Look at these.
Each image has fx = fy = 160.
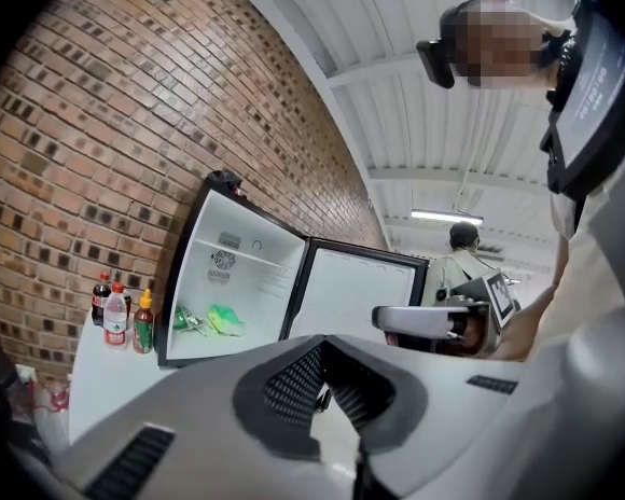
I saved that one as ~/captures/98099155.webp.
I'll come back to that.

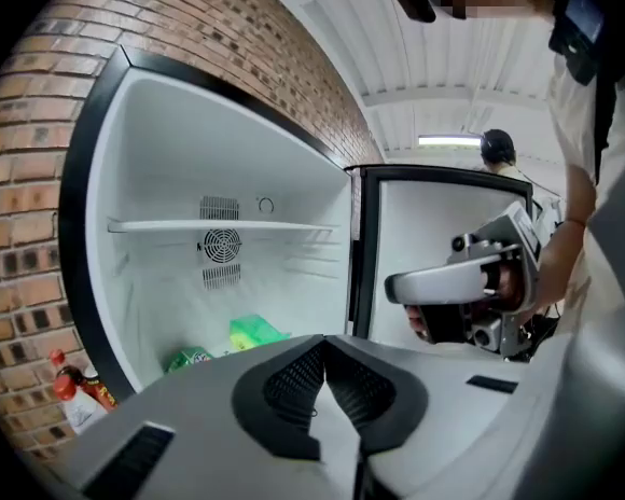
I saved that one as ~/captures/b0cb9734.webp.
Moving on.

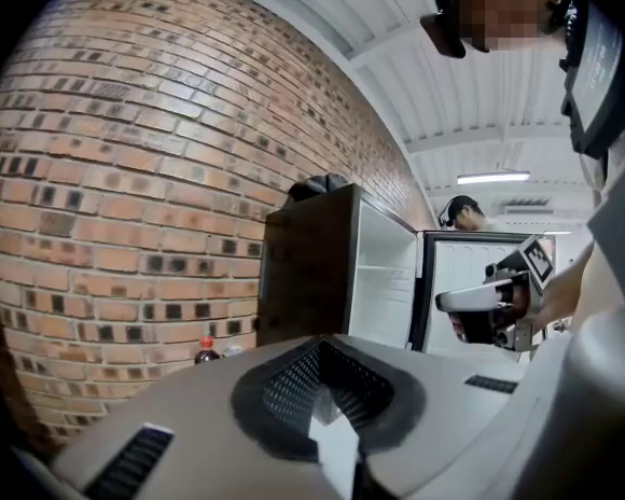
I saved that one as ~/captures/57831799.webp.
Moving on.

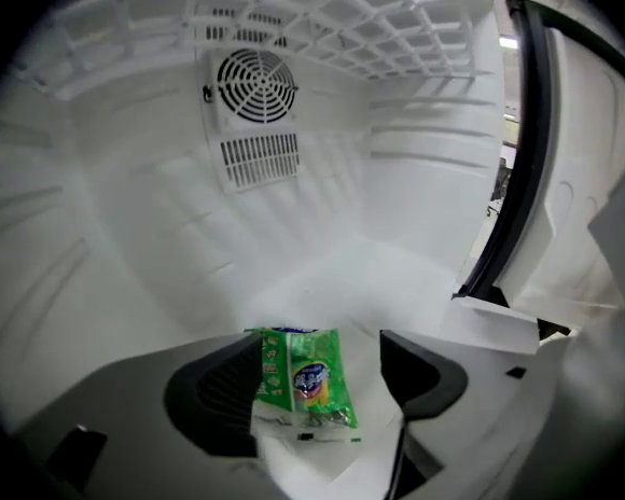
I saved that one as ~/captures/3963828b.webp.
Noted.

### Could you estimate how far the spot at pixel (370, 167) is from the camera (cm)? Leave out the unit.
25.0

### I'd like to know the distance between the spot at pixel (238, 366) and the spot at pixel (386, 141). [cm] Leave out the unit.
31.1

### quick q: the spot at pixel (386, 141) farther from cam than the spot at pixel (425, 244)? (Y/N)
N

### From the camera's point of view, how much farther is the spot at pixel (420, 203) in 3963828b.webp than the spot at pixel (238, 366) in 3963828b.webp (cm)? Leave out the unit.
14.9

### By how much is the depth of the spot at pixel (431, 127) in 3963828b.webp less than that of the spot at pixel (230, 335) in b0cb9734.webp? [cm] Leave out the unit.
18.7

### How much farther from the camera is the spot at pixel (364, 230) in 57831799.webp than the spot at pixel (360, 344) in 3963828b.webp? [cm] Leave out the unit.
28.3

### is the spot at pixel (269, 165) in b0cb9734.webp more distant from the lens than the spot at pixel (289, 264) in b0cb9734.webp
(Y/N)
N

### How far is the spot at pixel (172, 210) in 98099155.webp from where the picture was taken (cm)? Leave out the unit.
50.3

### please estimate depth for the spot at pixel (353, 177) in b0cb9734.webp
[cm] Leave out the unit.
32.6

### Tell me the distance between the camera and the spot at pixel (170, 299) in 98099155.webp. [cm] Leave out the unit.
28.6

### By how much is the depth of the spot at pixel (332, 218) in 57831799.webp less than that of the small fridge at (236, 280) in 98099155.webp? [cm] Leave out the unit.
31.3

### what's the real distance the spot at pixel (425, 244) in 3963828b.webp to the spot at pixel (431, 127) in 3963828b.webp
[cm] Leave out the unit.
18.1

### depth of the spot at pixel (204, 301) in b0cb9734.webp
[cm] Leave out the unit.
30.3

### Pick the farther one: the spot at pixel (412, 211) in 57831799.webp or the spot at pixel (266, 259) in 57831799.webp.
spot at pixel (412, 211) in 57831799.webp

